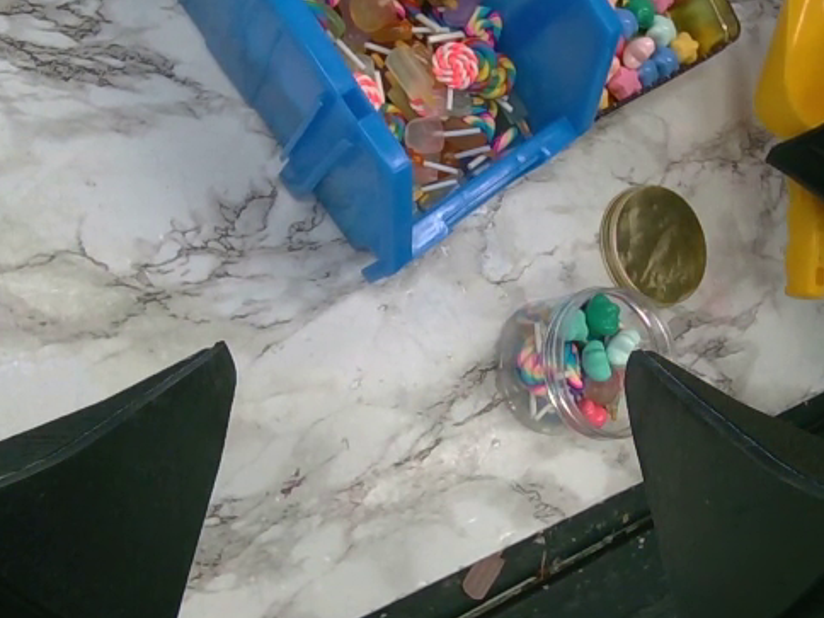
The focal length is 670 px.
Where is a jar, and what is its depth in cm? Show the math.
Pixel: (552, 341)
Edges: (580, 430), (587, 289)
Apparent span = sqrt((587 - 580)**2 + (430 - 289)**2) = 141 px
Actual span ~ 7.7 cm
Distance = focal length * actual span / apparent span = 670 * 7.7 / 141 = 36.6 cm
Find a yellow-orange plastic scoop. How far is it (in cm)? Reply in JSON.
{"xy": [799, 84], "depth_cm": 44.9}
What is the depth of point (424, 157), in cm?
36.3
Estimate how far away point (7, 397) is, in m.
0.284
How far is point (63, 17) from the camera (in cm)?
31.7
